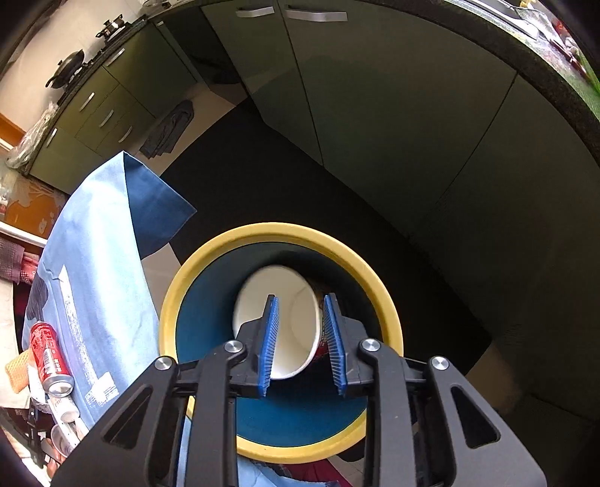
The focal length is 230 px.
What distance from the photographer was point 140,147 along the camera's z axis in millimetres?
1334

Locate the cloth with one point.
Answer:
(97, 262)

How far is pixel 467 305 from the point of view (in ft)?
2.007

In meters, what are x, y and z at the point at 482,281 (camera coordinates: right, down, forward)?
(0.469, 0.087, 0.446)

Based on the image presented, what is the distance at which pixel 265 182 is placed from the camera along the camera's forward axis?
3.107 ft

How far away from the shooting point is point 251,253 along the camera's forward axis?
225 millimetres

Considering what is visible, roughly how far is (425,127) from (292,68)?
345 mm

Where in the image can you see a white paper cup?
(272, 289)

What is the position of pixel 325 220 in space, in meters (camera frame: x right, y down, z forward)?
(0.100, -0.099, 0.839)

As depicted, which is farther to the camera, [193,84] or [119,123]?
[193,84]

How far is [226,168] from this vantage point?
40.65 inches

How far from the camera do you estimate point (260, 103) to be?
2.656ft

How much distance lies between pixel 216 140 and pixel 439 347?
4.628ft

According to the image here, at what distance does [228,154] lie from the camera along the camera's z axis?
105.3 cm

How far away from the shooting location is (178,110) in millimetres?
1309

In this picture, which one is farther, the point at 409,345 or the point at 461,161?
the point at 409,345

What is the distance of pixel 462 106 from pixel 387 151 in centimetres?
24.2

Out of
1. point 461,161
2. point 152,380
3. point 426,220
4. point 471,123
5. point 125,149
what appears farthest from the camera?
point 125,149

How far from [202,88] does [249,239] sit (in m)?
1.750

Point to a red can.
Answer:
[48, 355]
